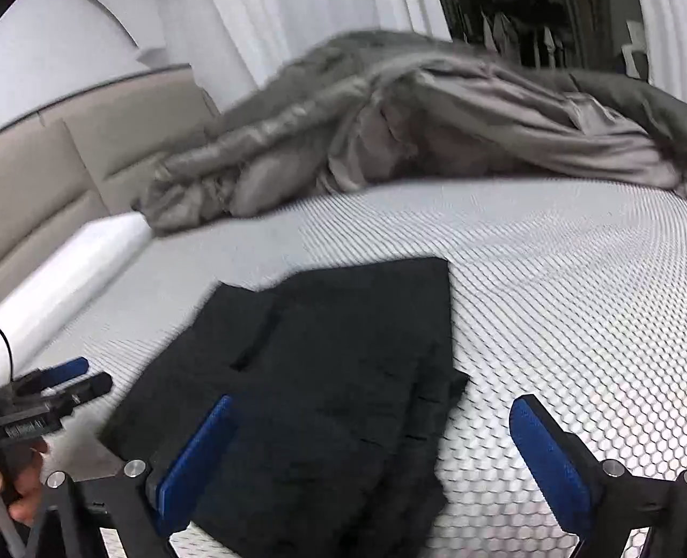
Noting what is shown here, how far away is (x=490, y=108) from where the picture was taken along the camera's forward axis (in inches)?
17.33

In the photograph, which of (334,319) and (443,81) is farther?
(443,81)

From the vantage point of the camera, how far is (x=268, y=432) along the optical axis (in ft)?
0.64

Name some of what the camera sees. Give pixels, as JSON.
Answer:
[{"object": "beige padded headboard", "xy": [36, 168]}]

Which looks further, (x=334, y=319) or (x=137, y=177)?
(x=137, y=177)

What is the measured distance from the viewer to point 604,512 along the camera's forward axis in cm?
4.0

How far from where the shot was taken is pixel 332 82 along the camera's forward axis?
1.768ft

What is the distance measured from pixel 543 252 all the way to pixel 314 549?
339mm

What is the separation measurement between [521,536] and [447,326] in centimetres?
16.4

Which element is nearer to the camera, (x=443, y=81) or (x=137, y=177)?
(x=443, y=81)

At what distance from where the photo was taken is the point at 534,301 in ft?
0.84

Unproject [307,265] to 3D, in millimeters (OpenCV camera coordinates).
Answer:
(-45, -17, 417)

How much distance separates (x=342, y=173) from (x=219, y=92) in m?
1.72

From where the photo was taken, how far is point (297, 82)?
55.1cm

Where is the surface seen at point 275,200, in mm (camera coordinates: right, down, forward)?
(-142, -165, 666)

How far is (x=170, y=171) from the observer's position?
689 millimetres

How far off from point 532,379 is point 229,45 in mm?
2136

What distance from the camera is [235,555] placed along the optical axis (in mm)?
142
